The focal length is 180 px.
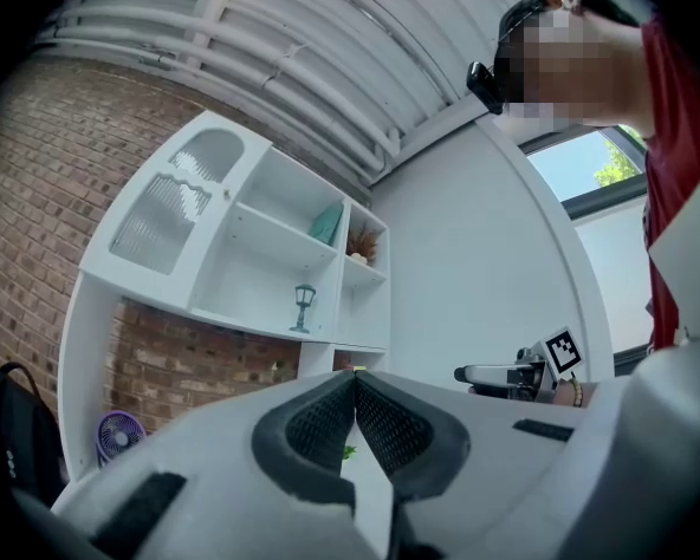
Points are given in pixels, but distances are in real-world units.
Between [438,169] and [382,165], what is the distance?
1.372 feet

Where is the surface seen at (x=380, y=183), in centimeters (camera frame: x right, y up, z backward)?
(28.6, 93.4, -159.3)

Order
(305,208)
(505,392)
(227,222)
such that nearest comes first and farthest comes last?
1. (505,392)
2. (227,222)
3. (305,208)

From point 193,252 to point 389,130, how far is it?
1.722 meters

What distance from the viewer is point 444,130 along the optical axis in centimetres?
105.1

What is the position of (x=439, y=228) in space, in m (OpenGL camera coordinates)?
(0.518, 0.303, -0.952)

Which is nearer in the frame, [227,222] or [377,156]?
[227,222]

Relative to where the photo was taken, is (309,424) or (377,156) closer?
(309,424)

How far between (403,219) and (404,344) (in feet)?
2.755

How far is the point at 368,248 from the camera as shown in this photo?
2.873 feet

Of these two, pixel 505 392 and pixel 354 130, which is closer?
pixel 505 392

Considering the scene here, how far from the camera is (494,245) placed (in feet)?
2.242

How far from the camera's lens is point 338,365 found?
34.98 inches

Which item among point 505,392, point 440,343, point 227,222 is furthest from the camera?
point 440,343

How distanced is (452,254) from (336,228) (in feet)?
1.974

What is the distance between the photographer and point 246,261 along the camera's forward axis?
0.666 m

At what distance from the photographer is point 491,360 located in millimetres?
553

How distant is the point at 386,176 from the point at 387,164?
1.013ft

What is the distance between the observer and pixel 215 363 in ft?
1.806

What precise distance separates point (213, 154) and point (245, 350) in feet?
2.561

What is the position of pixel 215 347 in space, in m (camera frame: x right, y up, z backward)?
(-0.512, -0.256, -0.567)

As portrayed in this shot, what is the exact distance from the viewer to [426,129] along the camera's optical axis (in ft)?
3.670

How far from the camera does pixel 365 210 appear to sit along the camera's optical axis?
2.847 feet
